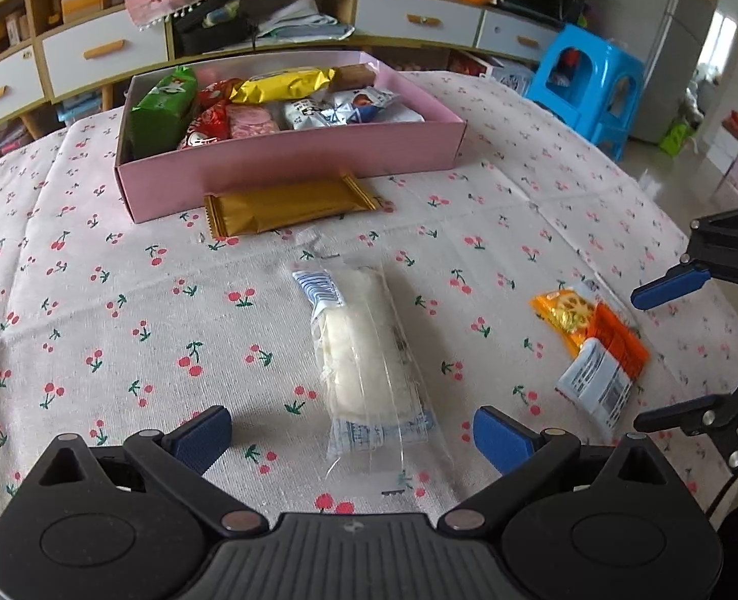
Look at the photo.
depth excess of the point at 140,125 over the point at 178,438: 103 millimeters
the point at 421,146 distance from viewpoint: 266 millimeters
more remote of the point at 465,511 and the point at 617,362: the point at 617,362
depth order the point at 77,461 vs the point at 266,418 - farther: the point at 266,418
